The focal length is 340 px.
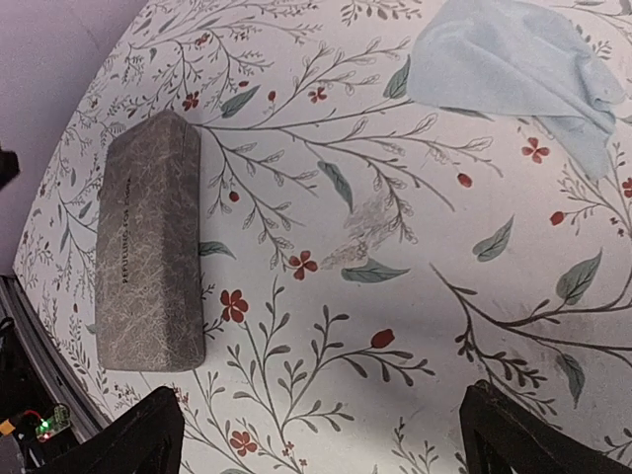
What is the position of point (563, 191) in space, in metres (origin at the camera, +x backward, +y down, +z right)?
(-0.131, -0.021, 0.118)

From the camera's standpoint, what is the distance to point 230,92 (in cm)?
22.2

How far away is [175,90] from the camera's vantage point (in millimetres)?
250

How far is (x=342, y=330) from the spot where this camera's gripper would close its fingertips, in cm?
6.2

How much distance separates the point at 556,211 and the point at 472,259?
0.160ft

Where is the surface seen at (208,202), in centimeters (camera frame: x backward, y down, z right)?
(-20.2, -2.0, -6.8)

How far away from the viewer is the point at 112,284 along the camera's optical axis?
0.170 metres

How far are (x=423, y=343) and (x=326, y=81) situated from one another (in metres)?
0.159

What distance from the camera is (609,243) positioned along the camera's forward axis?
0.384 ft

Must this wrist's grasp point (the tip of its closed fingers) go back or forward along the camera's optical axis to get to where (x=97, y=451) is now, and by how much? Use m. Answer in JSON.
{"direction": "back", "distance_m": 0.039}

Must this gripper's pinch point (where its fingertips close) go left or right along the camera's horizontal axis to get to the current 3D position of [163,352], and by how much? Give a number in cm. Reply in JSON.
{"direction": "left", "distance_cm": 7.7}

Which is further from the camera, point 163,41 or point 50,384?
point 163,41

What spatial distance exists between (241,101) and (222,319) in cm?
14.4

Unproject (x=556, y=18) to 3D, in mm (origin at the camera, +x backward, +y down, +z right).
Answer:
(-146, -139, 152)

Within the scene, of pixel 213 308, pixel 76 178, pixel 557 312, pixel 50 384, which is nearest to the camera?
pixel 557 312

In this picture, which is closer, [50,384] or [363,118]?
[363,118]

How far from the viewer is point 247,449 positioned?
154 mm

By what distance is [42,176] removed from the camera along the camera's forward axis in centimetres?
35.4

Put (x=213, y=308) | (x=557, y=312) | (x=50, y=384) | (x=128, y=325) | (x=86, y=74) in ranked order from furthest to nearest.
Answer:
(x=86, y=74)
(x=50, y=384)
(x=213, y=308)
(x=128, y=325)
(x=557, y=312)

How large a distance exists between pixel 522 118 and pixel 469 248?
77 mm

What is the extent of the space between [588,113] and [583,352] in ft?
0.393

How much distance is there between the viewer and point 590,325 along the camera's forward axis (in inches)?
4.46

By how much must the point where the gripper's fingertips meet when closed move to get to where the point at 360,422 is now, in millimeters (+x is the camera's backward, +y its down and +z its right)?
(-46, 35, 19)

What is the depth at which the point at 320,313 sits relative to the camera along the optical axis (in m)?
0.160

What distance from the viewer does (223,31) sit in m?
0.250

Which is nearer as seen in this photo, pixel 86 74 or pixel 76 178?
pixel 76 178

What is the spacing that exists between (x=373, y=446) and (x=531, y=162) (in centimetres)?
15.6
